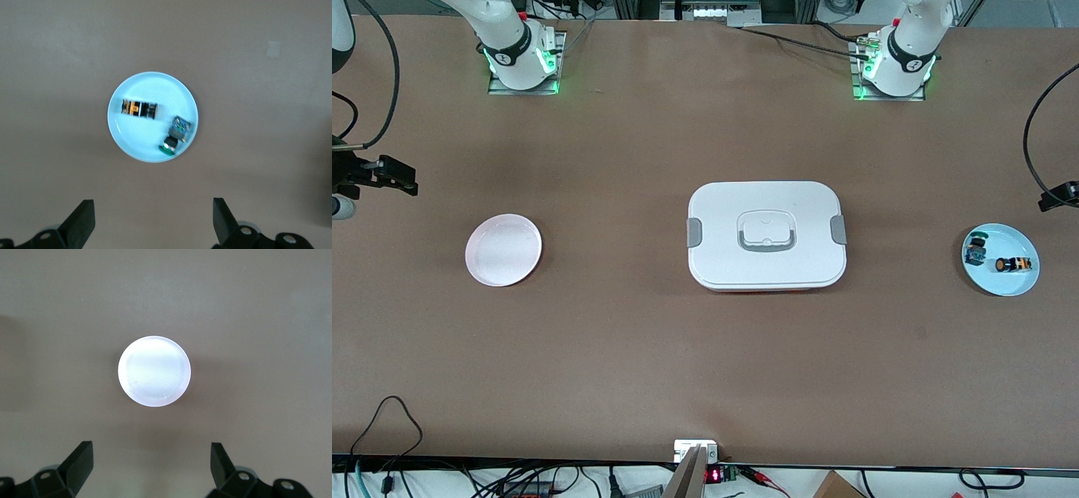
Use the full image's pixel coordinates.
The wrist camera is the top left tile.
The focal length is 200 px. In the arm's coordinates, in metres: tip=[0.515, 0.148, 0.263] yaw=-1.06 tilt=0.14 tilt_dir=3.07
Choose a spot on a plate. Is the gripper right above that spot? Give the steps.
Plate: at (148, 146)
Going straight down, the gripper lands at: (171, 133)
Gap right in the picture: about -0.052 m
Gap up in the picture: about -0.034 m
Picture right, in the arm's axes = (cos(yaw), sin(yaw)) = (cos(-1.06), sin(-1.06)) = (0.489, -0.872)
Picture up, in the arm's axes = (-sin(yaw), cos(yaw)) = (0.872, 0.489)
Move = gap right * picture right + gap up * picture up = -0.052 * (0.489, -0.872) + (-0.034) * (0.872, 0.489) = (-0.055, 0.029) m
New position = tip + move = (0.515, 0.148) + (-0.055, 0.029) = (0.460, 0.177) m
Length of the move = sqrt((-0.055)^2 + 0.029^2) = 0.062 m
Lined up (within 0.02 m)? 0.062 >= 0.02, so no
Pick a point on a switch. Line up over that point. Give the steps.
Switch: at (138, 109)
Going straight down, the gripper lands at: (171, 133)
Gap right in the picture: about -0.063 m
Gap up in the picture: about 0.049 m
Picture right, in the arm's axes = (cos(yaw), sin(yaw)) = (cos(-1.06), sin(-1.06)) = (0.489, -0.872)
Picture up, in the arm's axes = (-sin(yaw), cos(yaw)) = (0.872, 0.489)
Move = gap right * picture right + gap up * picture up = -0.063 * (0.489, -0.872) + 0.049 * (0.872, 0.489) = (0.012, 0.079) m
New position = tip + move = (0.515, 0.148) + (0.012, 0.079) = (0.527, 0.227) m
Length of the move = sqrt(0.012^2 + 0.079^2) = 0.080 m
Lined up before moving (within 0.02 m)? 0.080 >= 0.02, so no
